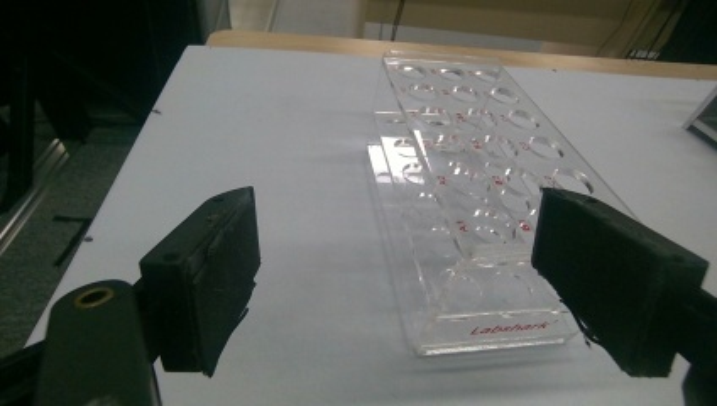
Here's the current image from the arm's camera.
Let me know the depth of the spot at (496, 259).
12.2 cm
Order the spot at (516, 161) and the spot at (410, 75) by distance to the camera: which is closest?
the spot at (516, 161)
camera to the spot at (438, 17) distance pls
143.4 cm
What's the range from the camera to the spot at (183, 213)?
20.9 cm
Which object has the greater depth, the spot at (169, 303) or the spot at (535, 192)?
the spot at (535, 192)
